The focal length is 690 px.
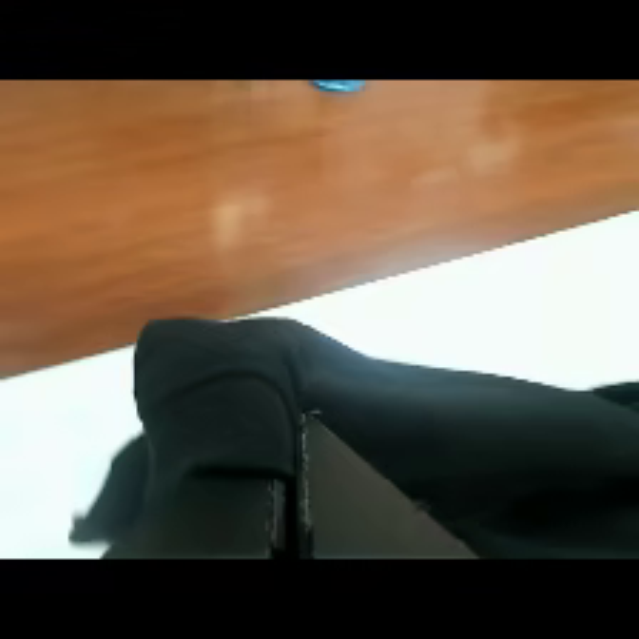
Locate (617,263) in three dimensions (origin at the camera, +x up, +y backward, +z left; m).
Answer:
(0.099, -1.018, -0.476)

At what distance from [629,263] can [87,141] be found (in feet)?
2.880

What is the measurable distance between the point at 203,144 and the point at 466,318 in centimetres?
53.7

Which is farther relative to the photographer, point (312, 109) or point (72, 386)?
point (312, 109)

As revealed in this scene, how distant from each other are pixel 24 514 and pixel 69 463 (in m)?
0.069

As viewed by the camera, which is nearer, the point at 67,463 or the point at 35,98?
the point at 67,463

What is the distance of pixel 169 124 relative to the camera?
1183 millimetres

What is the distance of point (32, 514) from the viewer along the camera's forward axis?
711mm

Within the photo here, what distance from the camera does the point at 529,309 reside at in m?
0.946

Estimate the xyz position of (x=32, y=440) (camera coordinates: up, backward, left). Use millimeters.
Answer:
(-123, -763, 294)

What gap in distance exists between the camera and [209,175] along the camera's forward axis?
1.106 metres

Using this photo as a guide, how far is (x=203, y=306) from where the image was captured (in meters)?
0.932

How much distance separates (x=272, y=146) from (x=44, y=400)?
59.4 centimetres

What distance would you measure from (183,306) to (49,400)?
0.722ft

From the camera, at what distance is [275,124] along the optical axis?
1205mm

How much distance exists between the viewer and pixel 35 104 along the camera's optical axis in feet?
3.896

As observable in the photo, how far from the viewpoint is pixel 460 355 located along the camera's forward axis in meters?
0.886

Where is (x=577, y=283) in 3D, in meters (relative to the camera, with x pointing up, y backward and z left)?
(0.067, -0.985, -0.403)

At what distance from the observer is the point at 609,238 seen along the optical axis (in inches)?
41.50

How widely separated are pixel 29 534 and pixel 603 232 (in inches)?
35.68
